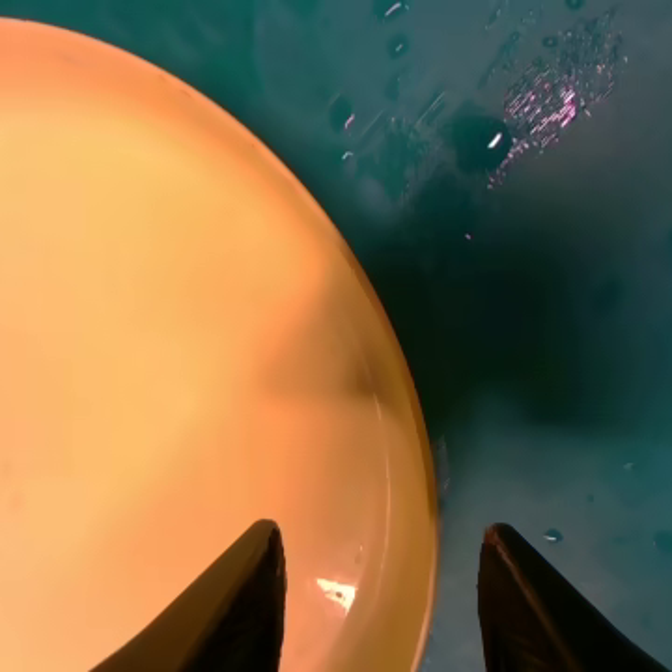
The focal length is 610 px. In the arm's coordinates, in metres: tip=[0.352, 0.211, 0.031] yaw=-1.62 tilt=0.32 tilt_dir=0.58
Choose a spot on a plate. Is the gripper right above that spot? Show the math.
Plate: at (88, 336)
Spot straight below the gripper: (407, 479)
Error right in the picture: about -0.072 m
Error up in the picture: about 0.026 m
Picture right, in the arm's axes = (cos(yaw), sin(yaw)) = (cos(-1.62), sin(-1.62)) = (-0.049, -0.999)
Picture up, in the arm's axes = (-sin(yaw), cos(yaw)) = (0.999, -0.049)
Move = error right * picture right + error up * picture up = -0.072 * (-0.049, -0.999) + 0.026 * (0.999, -0.049) = (0.030, 0.071) m
Target = tip + move = (0.352, 0.211) + (0.030, 0.071) = (0.382, 0.282) m
Distance to move = sqrt(0.030^2 + 0.071^2) = 0.077 m
Lined up (within 0.02 m)? 0.077 >= 0.02, so no
